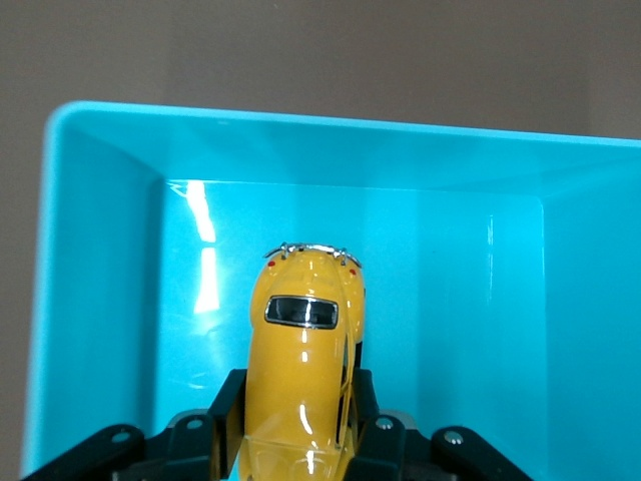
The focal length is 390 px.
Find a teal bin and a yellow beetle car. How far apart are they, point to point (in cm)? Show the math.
Teal bin: at (495, 241), depth ≈ 29.6 cm
Yellow beetle car: at (307, 301), depth ≈ 14.3 cm
Difference across the image ≈ 13.9 cm
Depth difference = 29.6 − 14.3 = 15.3 cm
Total distance = √(difference across the image² + depth difference²) = √(13.9² + 15.3²) = 20.7 cm
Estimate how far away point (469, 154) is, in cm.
21.9
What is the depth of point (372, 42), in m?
0.299
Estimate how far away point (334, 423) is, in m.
0.141
